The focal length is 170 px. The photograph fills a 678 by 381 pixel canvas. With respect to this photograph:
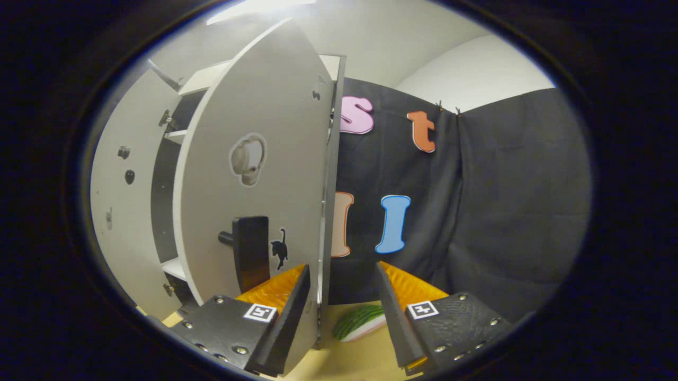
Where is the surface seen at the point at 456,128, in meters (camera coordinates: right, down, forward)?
(0.818, -0.519, 0.892)

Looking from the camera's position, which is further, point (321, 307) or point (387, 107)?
point (387, 107)

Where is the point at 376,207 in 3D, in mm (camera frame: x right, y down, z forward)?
(169, 65, 756)

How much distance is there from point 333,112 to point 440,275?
1178mm

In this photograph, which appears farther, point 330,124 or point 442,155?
point 442,155

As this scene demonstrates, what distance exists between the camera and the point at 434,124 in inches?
33.36

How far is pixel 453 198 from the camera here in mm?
864

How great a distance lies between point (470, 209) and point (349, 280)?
33.15 inches

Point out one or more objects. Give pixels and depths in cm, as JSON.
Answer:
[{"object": "watermelon slice", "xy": [360, 321], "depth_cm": 47.5}]

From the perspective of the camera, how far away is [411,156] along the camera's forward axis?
0.798 meters

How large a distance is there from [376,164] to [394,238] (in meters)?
0.415

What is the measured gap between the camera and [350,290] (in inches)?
29.16

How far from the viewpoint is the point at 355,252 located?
2.426 feet

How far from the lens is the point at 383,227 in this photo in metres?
0.768

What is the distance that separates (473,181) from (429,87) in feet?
4.044

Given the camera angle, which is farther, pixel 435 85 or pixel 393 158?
pixel 435 85

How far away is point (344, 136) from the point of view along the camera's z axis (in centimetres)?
71.6

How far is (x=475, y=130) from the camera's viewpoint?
2.558ft
